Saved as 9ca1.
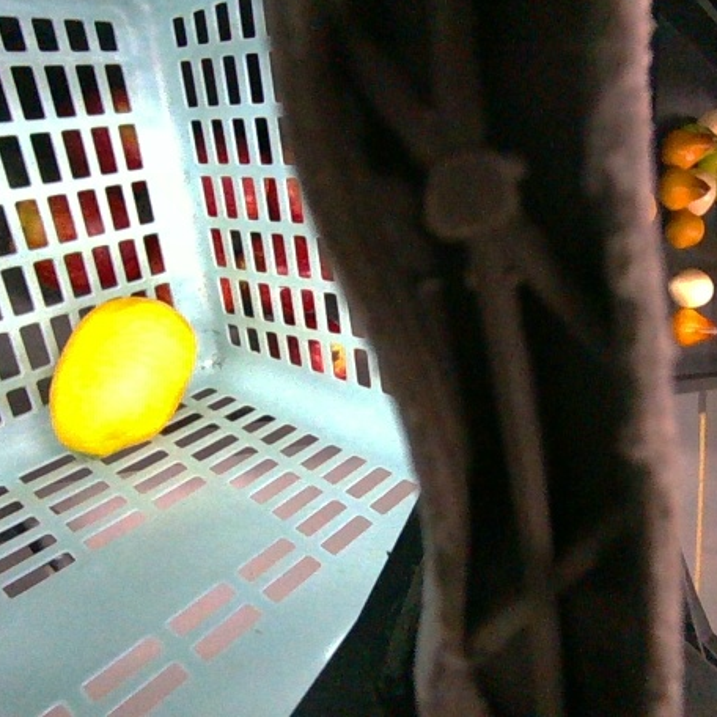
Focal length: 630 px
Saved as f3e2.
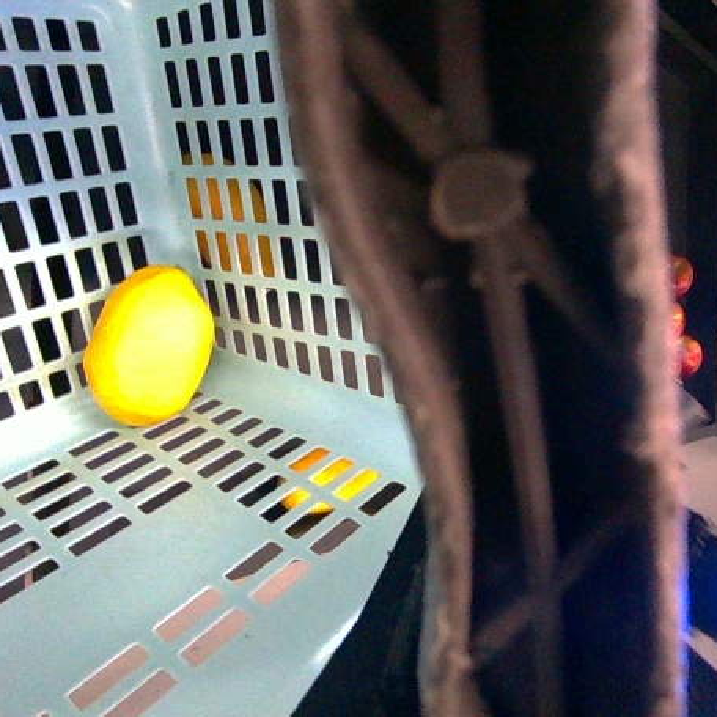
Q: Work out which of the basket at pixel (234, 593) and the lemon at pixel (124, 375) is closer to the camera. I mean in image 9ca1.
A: basket
